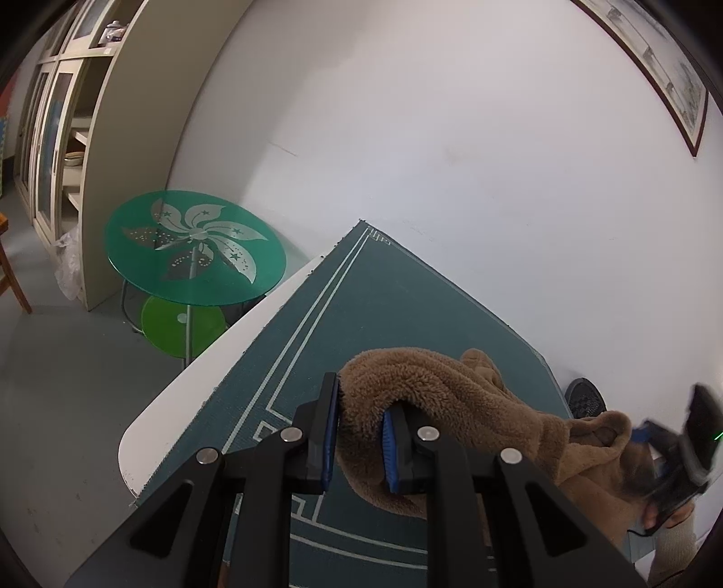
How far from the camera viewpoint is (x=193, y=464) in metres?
0.061

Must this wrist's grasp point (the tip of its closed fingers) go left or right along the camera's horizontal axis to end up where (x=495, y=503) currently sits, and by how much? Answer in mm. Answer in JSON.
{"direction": "right", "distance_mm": 39}

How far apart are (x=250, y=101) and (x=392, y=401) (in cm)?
77.7

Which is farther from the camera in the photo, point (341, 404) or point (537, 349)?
point (537, 349)

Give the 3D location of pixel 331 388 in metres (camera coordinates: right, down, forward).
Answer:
(-0.011, 0.031, 0.109)

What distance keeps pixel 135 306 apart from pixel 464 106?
1097 mm

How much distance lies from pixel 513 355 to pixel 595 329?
18.81 inches

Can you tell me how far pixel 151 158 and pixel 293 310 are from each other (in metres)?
0.739

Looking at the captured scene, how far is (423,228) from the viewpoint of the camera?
68.8cm

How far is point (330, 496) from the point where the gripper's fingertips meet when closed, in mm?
91

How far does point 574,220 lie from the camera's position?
575 mm

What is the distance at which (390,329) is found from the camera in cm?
37.4

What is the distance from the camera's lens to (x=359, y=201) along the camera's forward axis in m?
0.678

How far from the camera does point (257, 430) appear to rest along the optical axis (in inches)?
6.65

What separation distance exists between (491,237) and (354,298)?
488mm

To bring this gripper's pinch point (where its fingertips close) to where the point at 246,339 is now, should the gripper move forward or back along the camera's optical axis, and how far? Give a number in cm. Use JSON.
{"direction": "forward", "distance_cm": 9.4}

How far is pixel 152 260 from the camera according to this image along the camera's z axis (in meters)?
0.399

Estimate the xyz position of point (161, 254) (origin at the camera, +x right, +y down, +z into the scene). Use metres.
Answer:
(-0.379, -0.107, 0.423)

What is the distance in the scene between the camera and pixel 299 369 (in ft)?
0.771

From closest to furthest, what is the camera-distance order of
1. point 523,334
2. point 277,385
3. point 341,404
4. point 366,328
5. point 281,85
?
point 341,404 < point 277,385 < point 366,328 < point 281,85 < point 523,334

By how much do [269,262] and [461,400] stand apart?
0.564 meters

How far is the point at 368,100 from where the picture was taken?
52.6 centimetres

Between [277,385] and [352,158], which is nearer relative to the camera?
[277,385]

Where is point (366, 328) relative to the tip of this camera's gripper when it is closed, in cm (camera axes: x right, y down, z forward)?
(0.7, -1.4, 21.2)

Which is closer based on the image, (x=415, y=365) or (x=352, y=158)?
(x=415, y=365)

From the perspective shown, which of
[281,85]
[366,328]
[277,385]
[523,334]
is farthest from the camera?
[523,334]

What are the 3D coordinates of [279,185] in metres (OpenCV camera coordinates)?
(-0.218, -0.338, 0.671)
